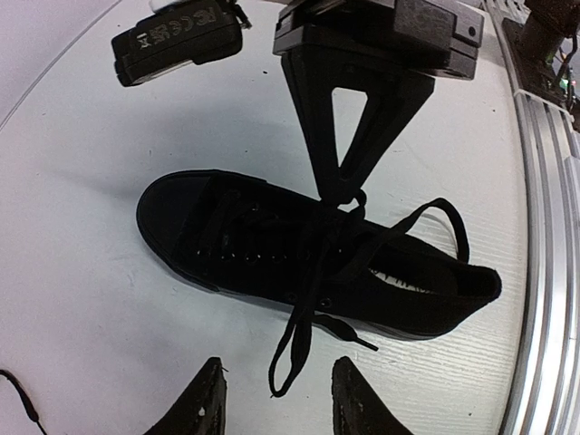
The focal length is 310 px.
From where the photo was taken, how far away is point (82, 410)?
0.18m

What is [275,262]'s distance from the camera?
18.2 centimetres

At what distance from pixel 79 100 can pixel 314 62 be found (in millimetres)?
375

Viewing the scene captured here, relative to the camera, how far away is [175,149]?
283 mm

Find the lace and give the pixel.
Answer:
[319, 273]

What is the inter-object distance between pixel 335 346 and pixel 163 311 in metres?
0.13

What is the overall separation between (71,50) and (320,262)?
55.6cm

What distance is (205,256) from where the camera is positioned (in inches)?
7.51

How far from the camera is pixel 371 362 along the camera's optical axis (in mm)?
195

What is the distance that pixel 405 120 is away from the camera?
0.14m

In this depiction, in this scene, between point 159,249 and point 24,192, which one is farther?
point 24,192

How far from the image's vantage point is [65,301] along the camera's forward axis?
22.3cm

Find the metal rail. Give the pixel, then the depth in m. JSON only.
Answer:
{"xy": [544, 236], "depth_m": 0.212}

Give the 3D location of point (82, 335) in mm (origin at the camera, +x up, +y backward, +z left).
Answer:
(-105, -210, 170)

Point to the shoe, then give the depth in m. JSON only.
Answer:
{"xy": [240, 246], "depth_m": 0.190}

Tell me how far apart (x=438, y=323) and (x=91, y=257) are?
0.910ft

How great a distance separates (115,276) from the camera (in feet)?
0.76

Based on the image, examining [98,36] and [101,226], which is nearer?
[101,226]

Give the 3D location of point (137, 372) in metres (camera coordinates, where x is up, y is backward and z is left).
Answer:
(-0.124, -0.197, 0.111)

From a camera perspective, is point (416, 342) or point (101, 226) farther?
point (101, 226)

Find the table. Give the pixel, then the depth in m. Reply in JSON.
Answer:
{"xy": [82, 327], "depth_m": 0.213}
